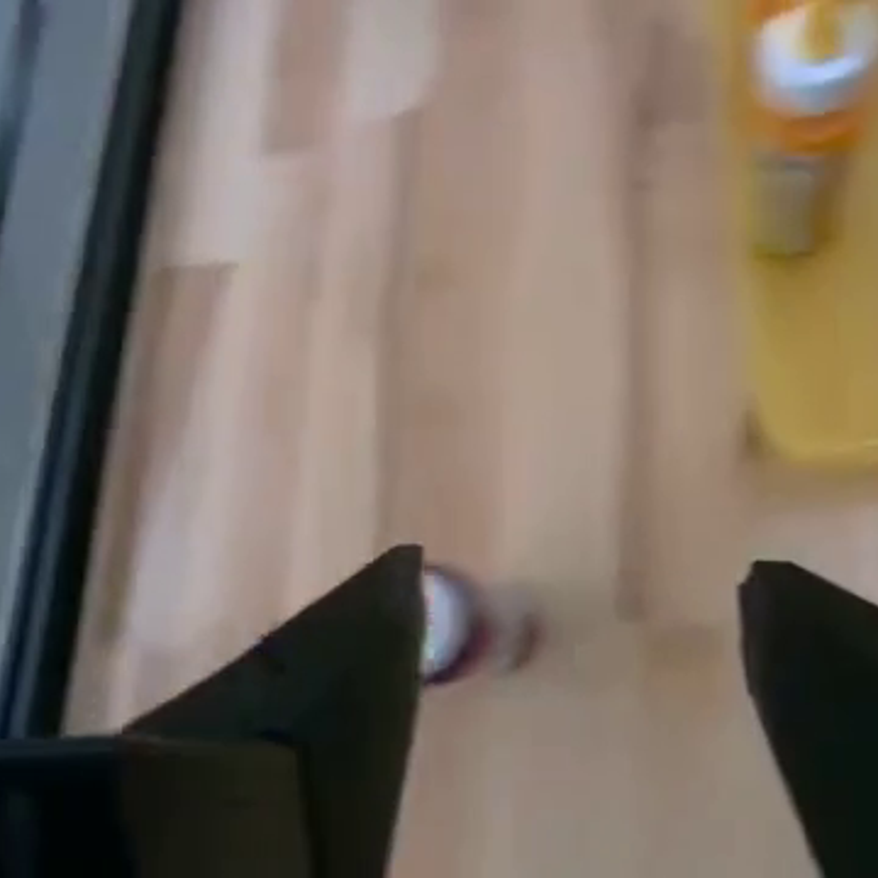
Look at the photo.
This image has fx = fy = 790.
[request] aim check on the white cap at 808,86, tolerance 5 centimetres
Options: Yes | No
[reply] No
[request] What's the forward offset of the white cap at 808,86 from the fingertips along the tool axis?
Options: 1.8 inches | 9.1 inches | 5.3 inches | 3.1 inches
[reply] 5.3 inches
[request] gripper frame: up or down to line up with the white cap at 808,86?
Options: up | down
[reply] up
